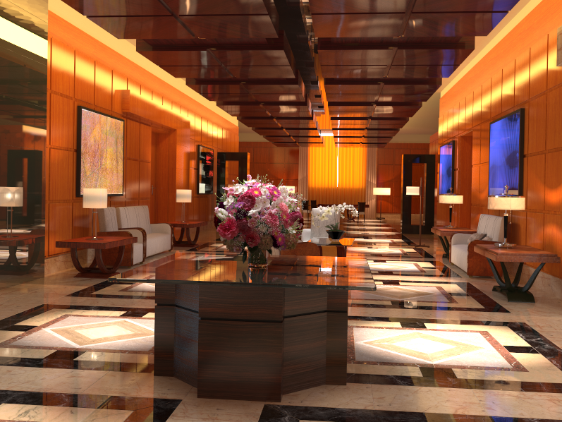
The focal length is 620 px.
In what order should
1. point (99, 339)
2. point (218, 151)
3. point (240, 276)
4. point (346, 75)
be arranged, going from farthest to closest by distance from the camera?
point (218, 151) → point (346, 75) → point (99, 339) → point (240, 276)

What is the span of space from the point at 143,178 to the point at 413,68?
6233 mm

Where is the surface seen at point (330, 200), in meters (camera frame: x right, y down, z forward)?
(2.47, -0.52, 31.29)

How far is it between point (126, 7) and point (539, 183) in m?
5.84

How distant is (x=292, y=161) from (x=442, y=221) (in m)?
15.3

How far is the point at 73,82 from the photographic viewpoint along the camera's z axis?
974 centimetres

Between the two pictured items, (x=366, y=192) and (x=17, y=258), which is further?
(x=366, y=192)

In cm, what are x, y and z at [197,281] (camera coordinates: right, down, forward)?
(-50, 42, 371)

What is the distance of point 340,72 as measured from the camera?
34.1 feet

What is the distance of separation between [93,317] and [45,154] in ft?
11.5

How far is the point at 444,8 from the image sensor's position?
6.69 meters

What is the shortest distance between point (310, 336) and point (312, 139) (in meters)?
20.3

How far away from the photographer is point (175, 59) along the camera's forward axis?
9601 mm

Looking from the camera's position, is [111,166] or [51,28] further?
[111,166]

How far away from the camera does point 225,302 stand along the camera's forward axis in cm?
384

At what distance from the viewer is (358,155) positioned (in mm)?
31093

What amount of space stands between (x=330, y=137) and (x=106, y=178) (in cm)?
2111

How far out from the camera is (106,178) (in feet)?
36.2

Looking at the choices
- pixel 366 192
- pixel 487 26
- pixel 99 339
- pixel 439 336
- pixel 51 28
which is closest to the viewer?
pixel 99 339

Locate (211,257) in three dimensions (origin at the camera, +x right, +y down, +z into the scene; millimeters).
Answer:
(-553, 371, 4955)

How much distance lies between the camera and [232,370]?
3850 mm

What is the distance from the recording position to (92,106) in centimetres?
1053

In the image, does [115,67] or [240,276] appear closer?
[240,276]
